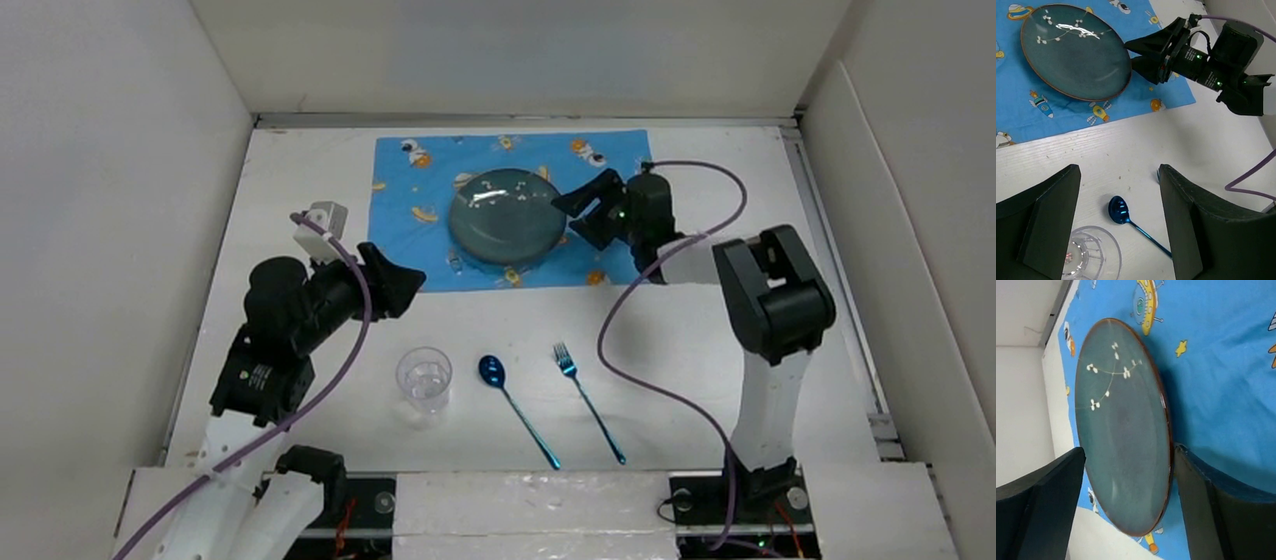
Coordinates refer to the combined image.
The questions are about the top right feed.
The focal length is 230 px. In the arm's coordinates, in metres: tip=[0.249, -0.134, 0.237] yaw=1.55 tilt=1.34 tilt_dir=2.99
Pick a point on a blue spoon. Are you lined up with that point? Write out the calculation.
Blue spoon: pixel (1120, 211)
Spot straight below the gripper: (1047, 209)
Error right in the picture ~ 0.109 m
Error up in the picture ~ 0.002 m
Picture right, in the arm's axes = (cos(yaw), sin(yaw)) = (cos(1.55), sin(1.55)) = (0.021, 1.000)
Picture up, in the arm's axes = (-sin(yaw), cos(yaw)) = (-1.000, 0.021)
Move = error right * picture right + error up * picture up = 0.109 * (0.021, 1.000) + 0.002 * (-1.000, 0.021) = (0.000, 0.109) m
New position = tip + move = (0.249, -0.134) + (0.000, 0.109) = (0.249, -0.025) m
Distance to move = sqrt(0.000**2 + 0.109**2) = 0.109 m
Lined up (within 0.02 m)? 0.109 >= 0.02, so no
